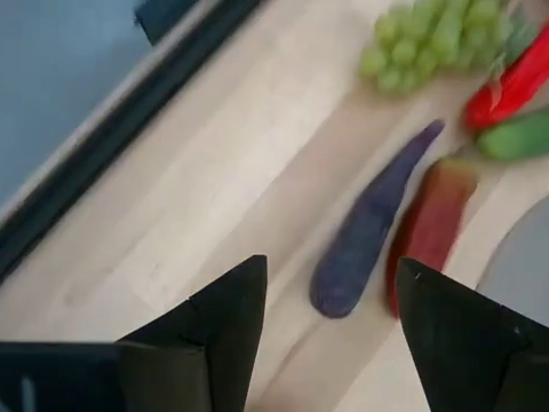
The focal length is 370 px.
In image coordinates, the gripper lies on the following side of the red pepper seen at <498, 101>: left.
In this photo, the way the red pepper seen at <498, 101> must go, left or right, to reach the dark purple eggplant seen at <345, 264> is left.
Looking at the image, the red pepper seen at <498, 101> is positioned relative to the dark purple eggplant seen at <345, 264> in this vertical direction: up.
